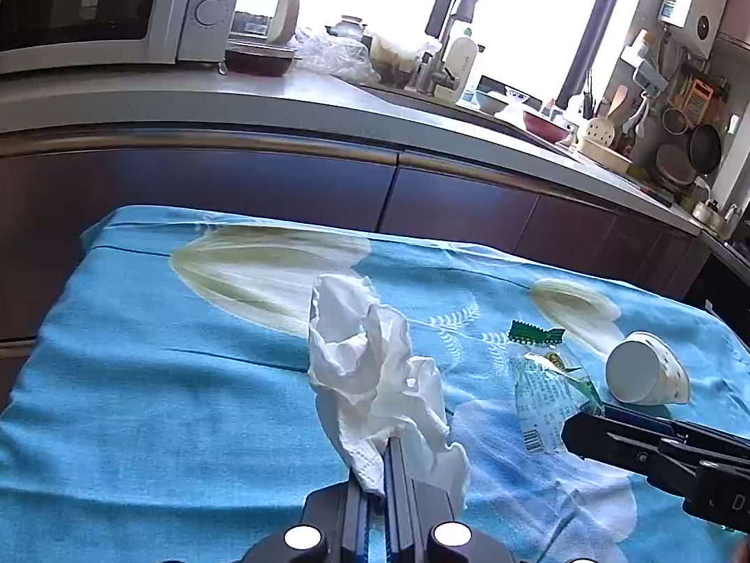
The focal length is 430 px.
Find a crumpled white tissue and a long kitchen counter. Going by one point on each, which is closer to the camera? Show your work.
Crumpled white tissue: at (373, 374), depth ≈ 12.7 cm
Long kitchen counter: at (300, 103), depth ≈ 48.2 cm
Depths: 12.7 < 48.2
Answer: crumpled white tissue
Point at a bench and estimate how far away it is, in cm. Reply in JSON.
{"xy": [125, 381], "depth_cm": 19.7}
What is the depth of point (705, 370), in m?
0.425
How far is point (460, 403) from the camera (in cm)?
26.0
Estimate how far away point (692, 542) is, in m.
0.217
